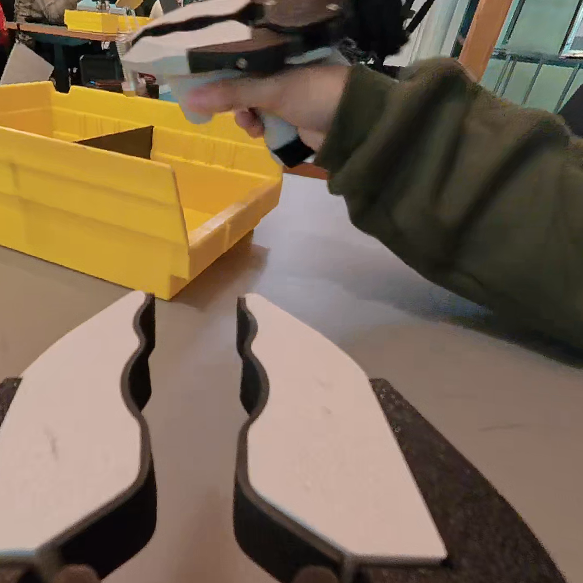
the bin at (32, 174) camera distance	12 inches
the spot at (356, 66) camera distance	13 inches
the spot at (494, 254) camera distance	13 inches
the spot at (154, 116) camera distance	19 inches
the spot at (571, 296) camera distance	13 inches
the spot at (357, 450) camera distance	3 inches
